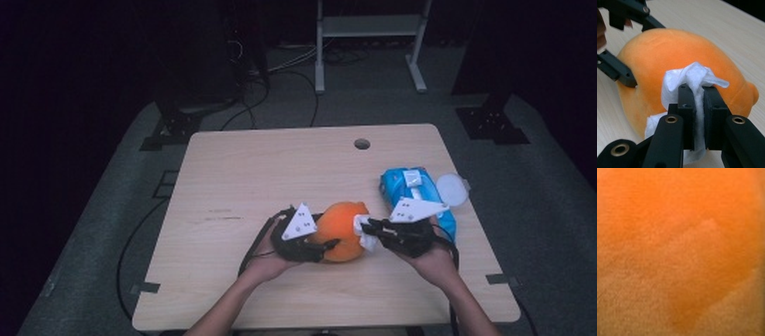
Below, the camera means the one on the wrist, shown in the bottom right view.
**Question:** Guess how far the plush toy located at (663, 228) is from the lens. Use millimeters.
**Answer:** 78 millimetres

**Question:** Compute the norm of the vector from pixel (684, 190) to the plush toy located at (663, 228). Use millimeters.
**Answer:** 11 millimetres

**Question:** How far back from the lens is pixel (730, 236)? Use millimeters.
**Answer:** 82 millimetres

**Question:** what depth is pixel (719, 233) at
Use millimeters.
**Answer:** 81 millimetres

**Question:** Estimate depth: pixel (684, 190). Use millimeters.
**Answer:** 81 millimetres

**Question:** Looking at this photo, what's the depth of pixel (738, 225)? Use millimeters.
**Answer:** 83 millimetres

**Question:** Guess how far pixel (628, 293) is from the lens. Use millimeters.
**Answer:** 76 millimetres

**Question:** Give me the range from the camera to pixel (687, 241). Use millimeters.
**Answer:** 79 millimetres

